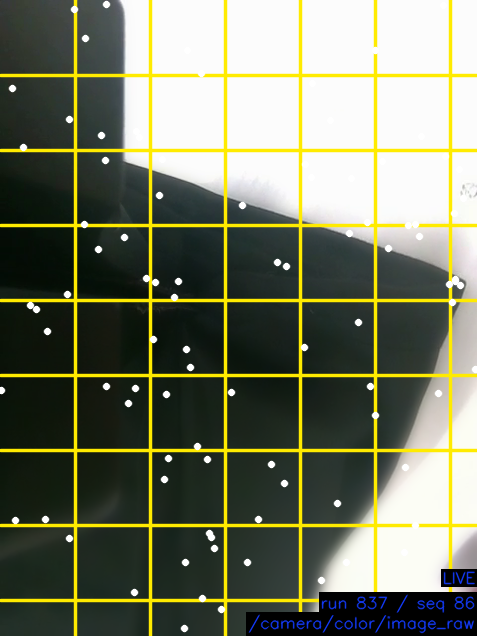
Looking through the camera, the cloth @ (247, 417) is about 13.7 centimetres away.
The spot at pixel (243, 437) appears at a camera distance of 13.8 centimetres.
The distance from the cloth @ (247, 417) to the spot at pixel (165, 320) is 4.9 centimetres.
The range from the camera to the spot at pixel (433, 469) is 12.4 centimetres.
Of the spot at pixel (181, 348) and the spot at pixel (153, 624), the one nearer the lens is the spot at pixel (181, 348).
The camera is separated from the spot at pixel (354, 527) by 13.6 centimetres.
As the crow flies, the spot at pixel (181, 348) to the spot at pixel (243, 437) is 3.9 centimetres.
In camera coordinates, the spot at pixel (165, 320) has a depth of 11.1 centimetres.
